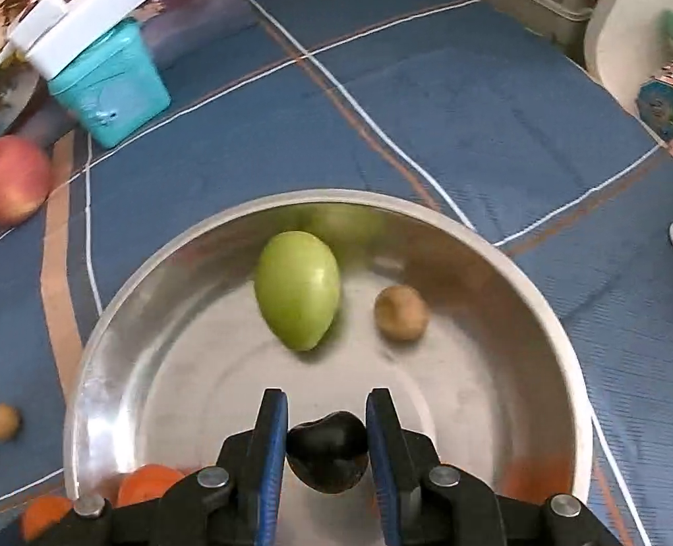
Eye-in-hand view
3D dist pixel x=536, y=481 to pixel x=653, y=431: 2.9 inches.
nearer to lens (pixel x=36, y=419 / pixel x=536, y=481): Pixel x=536, y=481.
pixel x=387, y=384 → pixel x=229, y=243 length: 4.0 inches.
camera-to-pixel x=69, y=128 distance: 12.4 inches.
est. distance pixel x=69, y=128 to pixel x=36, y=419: 10.9 inches.
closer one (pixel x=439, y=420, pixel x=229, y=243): Pixel x=439, y=420.
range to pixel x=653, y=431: 5.6 inches.
